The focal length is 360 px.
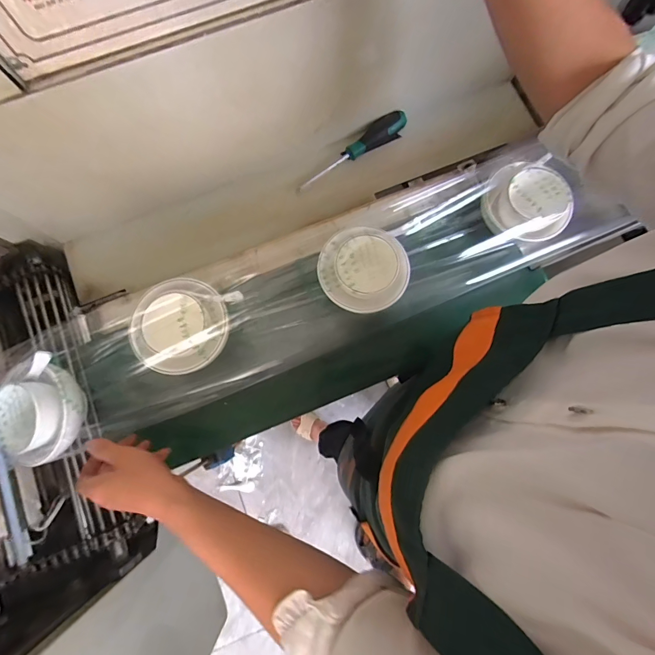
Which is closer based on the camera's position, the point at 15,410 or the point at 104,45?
the point at 104,45

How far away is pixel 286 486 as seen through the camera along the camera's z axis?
1.256 m

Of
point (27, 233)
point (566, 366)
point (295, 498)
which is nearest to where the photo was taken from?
point (566, 366)

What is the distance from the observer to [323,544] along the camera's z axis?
3.835 ft

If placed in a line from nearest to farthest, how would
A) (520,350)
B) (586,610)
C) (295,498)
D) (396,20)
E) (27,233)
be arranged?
1. (586,610)
2. (520,350)
3. (396,20)
4. (27,233)
5. (295,498)

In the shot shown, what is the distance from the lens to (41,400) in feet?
1.293

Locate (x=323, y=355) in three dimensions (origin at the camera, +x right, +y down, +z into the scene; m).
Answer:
(-0.005, 0.039, 0.489)

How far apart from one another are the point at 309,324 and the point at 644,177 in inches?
14.20

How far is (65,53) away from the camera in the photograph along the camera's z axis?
1.081ft

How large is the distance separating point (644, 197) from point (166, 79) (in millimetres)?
459

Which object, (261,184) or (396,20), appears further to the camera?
(261,184)

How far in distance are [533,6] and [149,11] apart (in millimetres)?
331

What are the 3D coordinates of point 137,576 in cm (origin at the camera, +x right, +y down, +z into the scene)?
(-26.8, 35.2, 50.4)

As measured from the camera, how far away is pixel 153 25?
1.102 ft

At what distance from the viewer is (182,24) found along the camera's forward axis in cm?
34.2

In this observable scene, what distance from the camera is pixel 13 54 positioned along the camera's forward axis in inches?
12.47

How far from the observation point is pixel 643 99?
0.269 meters

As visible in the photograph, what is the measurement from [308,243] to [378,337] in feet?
0.531

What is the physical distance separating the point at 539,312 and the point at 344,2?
1.260 feet

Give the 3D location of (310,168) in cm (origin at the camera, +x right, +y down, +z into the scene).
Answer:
(-2.8, -26.3, 58.8)

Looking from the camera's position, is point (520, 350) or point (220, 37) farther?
point (220, 37)

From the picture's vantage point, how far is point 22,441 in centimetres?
40.6

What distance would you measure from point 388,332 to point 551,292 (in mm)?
237
